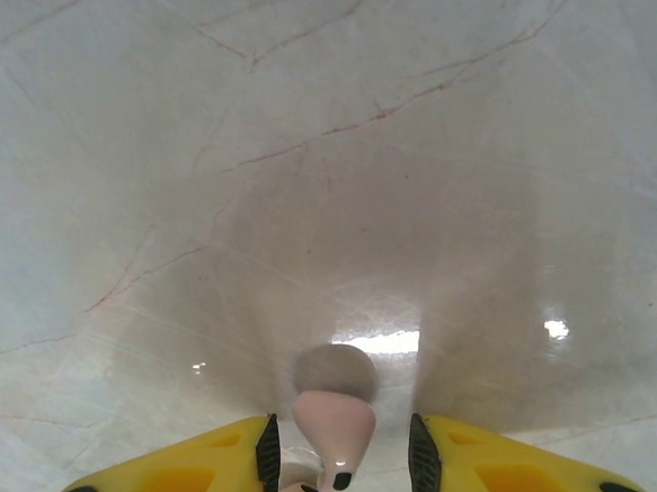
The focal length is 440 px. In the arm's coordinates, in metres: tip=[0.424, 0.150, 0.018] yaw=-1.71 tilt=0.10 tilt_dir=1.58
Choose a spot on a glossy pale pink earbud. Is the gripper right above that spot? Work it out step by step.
Glossy pale pink earbud: at (333, 420)
Spot straight below the gripper: (343, 438)
Offset right in the picture ≈ -0.002 m
Offset up in the picture ≈ 0.008 m
Picture right, in the arm's axes = (cos(yaw), sin(yaw)) = (cos(-1.71), sin(-1.71)) = (-0.139, -0.990)
Picture up, in the arm's axes = (-sin(yaw), cos(yaw)) = (0.990, -0.139)
Move = offset right * picture right + offset up * picture up = -0.002 * (-0.139, -0.990) + 0.008 * (0.990, -0.139) = (0.008, 0.001) m
Target = tip + move = (0.424, 0.150) + (0.008, 0.001) = (0.432, 0.151) m
Length of the move = sqrt(0.008^2 + 0.001^2) = 0.008 m
Lined up (within 0.02 m)? 0.008 < 0.02, so yes
